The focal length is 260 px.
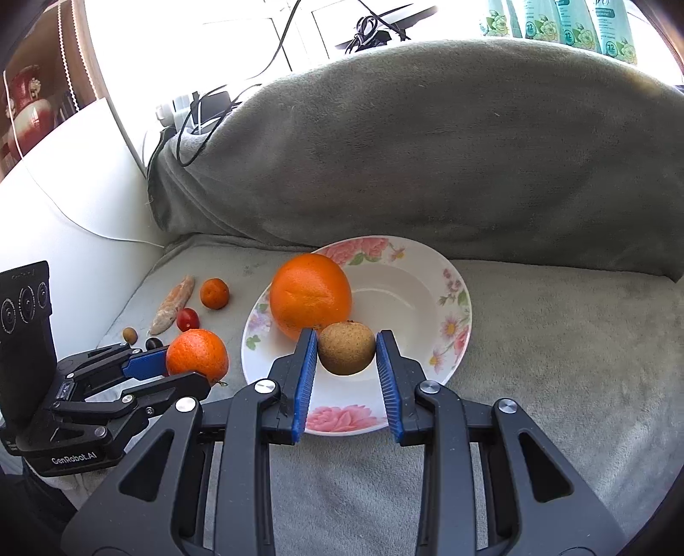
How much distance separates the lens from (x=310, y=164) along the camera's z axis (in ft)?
0.703

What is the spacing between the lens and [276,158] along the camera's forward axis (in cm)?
21.9

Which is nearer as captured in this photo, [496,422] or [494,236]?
[496,422]

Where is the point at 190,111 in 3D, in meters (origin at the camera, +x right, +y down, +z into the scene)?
(-0.207, -0.214, 0.264)

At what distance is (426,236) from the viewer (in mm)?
243

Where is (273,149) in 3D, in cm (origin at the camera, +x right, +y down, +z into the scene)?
(-6.3, -10.9, 21.5)

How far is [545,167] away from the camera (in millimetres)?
139

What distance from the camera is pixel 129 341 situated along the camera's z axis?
28.6 centimetres

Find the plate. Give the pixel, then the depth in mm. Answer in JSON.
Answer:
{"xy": [453, 300], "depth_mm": 176}

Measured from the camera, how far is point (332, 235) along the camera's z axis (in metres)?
0.284

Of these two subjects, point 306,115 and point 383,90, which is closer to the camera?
point 383,90

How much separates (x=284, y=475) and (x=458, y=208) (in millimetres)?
248

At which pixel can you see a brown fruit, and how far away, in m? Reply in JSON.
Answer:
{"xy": [346, 349], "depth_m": 0.113}

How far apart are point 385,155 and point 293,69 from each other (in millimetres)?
911

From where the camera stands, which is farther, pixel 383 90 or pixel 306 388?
pixel 383 90

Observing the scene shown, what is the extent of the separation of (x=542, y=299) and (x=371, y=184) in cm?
17.8

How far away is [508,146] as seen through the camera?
14.5cm

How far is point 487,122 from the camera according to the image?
140mm

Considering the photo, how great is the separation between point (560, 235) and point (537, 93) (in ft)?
0.400
